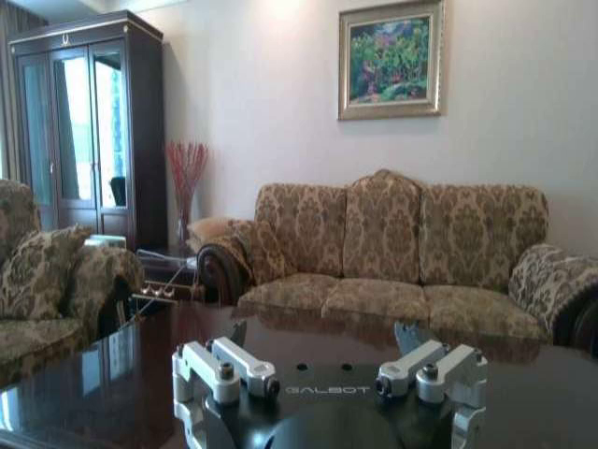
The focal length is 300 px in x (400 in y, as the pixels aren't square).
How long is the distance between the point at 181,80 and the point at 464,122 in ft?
8.592

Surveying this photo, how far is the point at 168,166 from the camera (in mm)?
3173

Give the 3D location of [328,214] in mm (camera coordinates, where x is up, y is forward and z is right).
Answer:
(88, 2351, 200)

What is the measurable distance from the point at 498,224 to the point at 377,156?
3.143 feet

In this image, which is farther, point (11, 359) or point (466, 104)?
point (466, 104)

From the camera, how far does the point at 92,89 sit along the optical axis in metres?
2.851

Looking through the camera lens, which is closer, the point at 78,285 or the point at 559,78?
the point at 78,285

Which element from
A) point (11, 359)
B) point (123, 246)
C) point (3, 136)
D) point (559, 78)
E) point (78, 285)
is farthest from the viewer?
point (3, 136)

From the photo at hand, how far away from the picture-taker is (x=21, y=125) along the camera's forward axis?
10.597 feet

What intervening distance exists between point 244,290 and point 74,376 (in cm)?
113.1

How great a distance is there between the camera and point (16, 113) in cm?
321.2

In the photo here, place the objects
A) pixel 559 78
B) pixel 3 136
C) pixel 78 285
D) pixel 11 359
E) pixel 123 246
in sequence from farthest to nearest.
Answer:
pixel 3 136
pixel 123 246
pixel 559 78
pixel 78 285
pixel 11 359

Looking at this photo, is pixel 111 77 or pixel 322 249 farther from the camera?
pixel 111 77

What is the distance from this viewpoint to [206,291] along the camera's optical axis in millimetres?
2050

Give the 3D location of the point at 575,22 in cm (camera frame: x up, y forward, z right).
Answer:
(105.7, 206.7, 186.0)

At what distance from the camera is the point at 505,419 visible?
0.739m

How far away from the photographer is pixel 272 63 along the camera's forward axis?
2.743m

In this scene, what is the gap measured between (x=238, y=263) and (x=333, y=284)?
2.103 feet

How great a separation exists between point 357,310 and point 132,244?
2.187 m

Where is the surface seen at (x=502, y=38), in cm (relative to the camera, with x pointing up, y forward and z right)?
(104.4, 219.9, 145.7)

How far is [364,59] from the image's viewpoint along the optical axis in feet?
8.144

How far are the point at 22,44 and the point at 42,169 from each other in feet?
3.093

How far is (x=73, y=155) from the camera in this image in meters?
3.029
